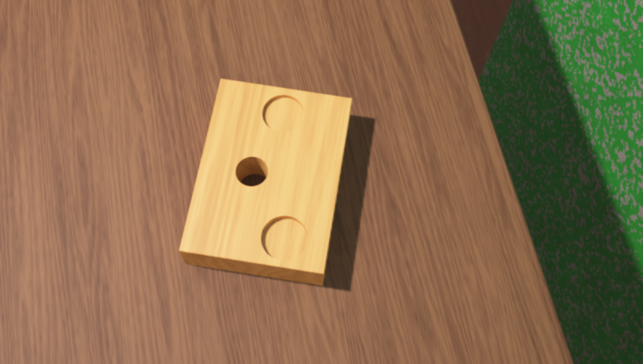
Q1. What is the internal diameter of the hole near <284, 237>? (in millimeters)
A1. 37 millimetres

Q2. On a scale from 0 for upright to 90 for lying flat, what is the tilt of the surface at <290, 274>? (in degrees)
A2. 0°

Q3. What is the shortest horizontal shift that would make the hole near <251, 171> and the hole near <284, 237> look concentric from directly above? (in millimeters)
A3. 63 millimetres

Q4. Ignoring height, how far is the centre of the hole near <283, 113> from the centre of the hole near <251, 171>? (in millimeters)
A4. 59 millimetres

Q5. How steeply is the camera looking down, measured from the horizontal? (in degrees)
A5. 67°

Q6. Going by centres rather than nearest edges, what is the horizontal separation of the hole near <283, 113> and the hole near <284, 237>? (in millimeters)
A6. 110 millimetres

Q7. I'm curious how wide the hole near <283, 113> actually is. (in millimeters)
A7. 35 millimetres

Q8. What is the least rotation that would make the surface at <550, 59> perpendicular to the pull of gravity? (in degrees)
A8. 90°

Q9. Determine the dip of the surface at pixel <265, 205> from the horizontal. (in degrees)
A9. 0°

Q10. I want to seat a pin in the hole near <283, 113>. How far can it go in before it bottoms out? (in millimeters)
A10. 5 millimetres

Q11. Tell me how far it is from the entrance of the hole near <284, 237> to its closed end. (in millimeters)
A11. 6 millimetres

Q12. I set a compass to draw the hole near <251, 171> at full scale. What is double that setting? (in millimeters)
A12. 26 millimetres

